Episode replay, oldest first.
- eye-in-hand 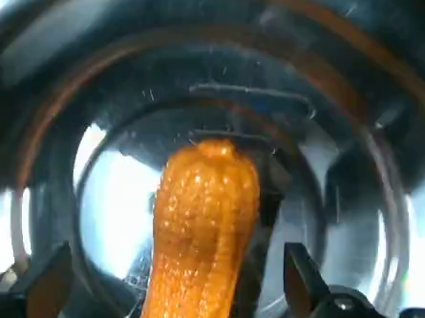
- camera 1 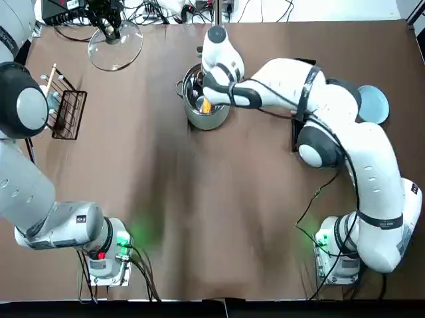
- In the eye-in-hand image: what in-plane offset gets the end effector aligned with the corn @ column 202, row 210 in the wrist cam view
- Translate 1.0 cm right and 1.6 cm up.
